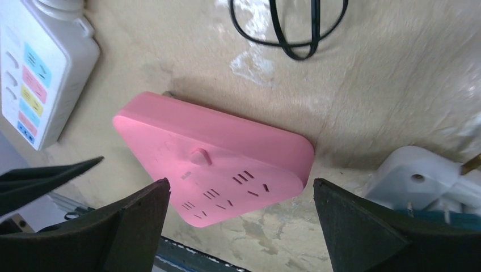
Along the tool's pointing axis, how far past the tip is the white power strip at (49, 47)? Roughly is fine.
11 centimetres
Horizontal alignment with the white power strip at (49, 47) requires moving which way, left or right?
left
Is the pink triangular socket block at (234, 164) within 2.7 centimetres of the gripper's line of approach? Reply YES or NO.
YES
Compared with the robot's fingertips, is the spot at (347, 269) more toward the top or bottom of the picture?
bottom
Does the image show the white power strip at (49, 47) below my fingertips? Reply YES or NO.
NO
